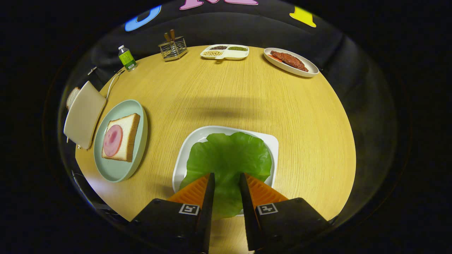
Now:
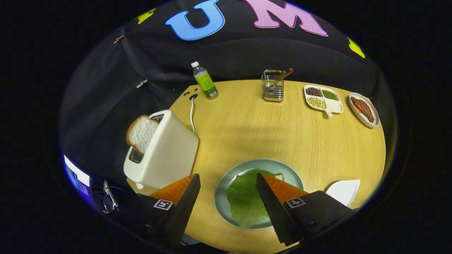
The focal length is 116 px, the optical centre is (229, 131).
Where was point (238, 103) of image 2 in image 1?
[145, 69]
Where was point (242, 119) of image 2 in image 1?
[139, 80]
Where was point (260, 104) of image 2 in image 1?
[159, 65]
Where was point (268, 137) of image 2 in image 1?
[147, 87]
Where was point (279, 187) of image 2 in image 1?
on the gripper
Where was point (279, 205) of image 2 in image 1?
on the gripper
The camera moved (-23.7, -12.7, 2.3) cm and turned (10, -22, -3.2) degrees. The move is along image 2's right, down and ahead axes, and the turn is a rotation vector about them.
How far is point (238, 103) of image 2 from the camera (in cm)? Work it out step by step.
Same point in image 1: (145, 69)
Lens distortion: too large to triangulate
Depth ≈ 47.9 cm
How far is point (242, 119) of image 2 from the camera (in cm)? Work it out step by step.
Same point in image 1: (139, 80)
Lens distortion: too large to triangulate
Depth ≈ 41.2 cm
